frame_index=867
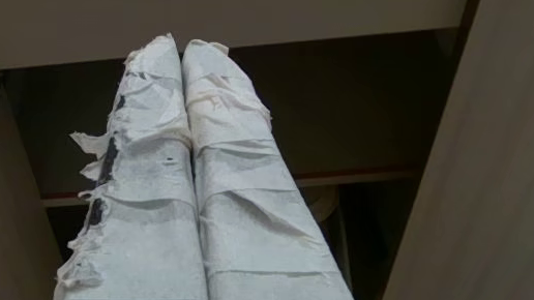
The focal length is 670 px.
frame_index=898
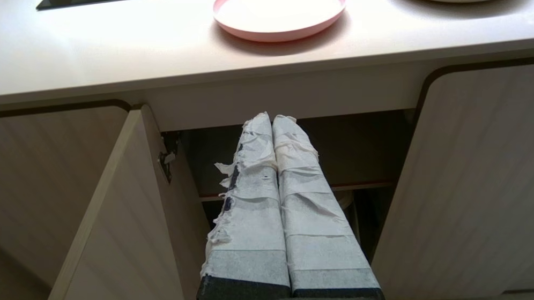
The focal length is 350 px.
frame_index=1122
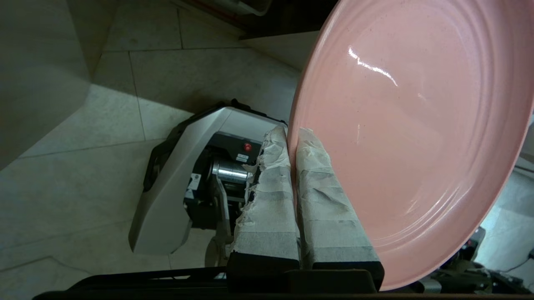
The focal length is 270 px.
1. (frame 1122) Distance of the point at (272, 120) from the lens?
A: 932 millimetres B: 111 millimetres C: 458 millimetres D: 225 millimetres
A
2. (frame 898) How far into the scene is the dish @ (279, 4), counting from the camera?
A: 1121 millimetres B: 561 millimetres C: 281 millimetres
B
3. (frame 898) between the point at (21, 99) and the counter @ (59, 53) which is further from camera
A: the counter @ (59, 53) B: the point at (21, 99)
A
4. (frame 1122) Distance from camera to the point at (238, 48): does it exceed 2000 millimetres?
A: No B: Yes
A
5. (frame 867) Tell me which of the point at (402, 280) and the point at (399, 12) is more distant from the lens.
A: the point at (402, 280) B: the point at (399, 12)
A
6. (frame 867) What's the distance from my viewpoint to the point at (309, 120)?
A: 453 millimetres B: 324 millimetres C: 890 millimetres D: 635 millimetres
C
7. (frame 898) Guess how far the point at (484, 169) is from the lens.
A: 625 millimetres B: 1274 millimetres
A
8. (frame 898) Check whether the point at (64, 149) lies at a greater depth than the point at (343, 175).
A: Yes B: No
B
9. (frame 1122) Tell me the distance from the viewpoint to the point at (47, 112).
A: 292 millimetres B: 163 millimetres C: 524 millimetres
C
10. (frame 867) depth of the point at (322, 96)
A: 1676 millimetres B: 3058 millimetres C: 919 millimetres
C
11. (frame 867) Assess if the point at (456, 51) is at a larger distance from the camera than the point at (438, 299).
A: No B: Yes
A
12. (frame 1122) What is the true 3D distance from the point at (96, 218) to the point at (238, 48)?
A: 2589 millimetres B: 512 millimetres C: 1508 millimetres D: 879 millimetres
D
